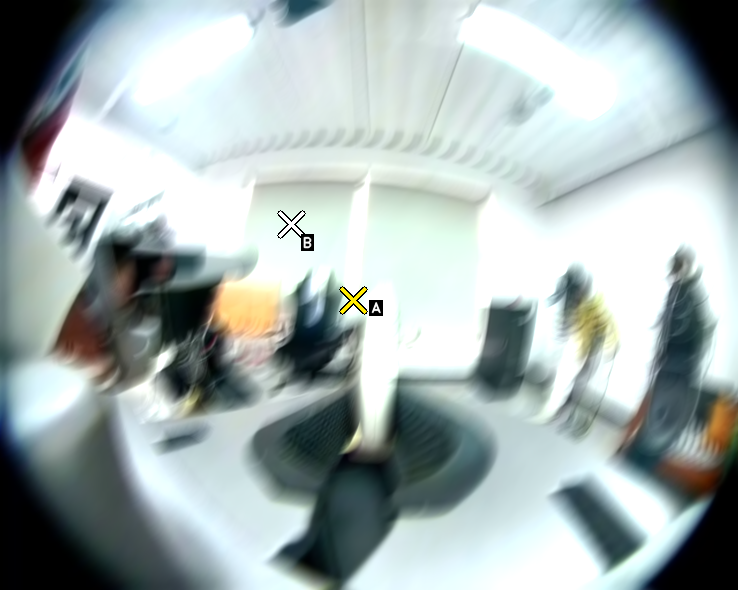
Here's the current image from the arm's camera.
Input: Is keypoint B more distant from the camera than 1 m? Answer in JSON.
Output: {"value": true}
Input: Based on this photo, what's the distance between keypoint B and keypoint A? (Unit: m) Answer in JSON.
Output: {"value_m": 1.48}
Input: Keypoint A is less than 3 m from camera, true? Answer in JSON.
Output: {"value": true}
